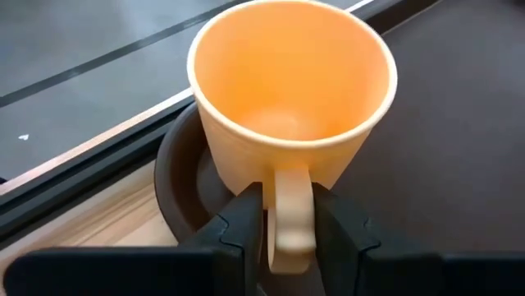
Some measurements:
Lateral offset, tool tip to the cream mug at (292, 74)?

That's 0.6 centimetres right.

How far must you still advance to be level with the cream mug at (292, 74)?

About 6.7 centimetres along the axis.

